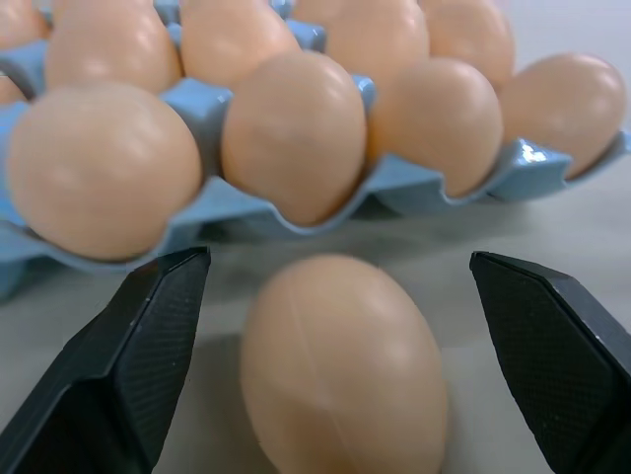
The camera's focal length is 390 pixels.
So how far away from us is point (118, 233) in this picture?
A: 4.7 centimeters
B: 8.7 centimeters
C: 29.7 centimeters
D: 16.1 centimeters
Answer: B
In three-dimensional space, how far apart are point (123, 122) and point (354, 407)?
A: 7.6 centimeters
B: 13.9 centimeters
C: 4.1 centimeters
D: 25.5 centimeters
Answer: A
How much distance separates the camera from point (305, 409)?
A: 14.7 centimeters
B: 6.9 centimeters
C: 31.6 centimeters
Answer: B
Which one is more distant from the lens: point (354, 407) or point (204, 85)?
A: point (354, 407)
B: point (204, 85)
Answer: B
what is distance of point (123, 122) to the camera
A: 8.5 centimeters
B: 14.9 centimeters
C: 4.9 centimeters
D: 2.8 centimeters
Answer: A
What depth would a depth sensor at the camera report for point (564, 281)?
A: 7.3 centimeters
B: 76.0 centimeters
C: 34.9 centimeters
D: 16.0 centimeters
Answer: A
